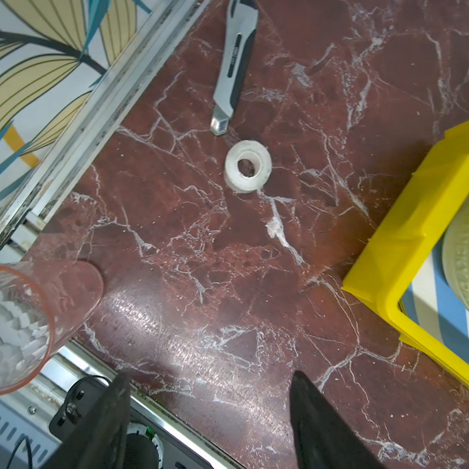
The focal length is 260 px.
After a horizontal flip of the picture, would the white tape roll at (247, 165) sit further to the right or left than the aluminium rail at (95, 117)?

Left.

Would pushing the aluminium rail at (95, 117) to the right, as seen from the camera, move it toward the white tape roll at (247, 165)?

Yes.

Using screen coordinates where y increases downward, is the dy needed to move a cursor from the grey utility knife at (235, 61) to the white tape roll at (247, 165) negative or positive?

Positive.

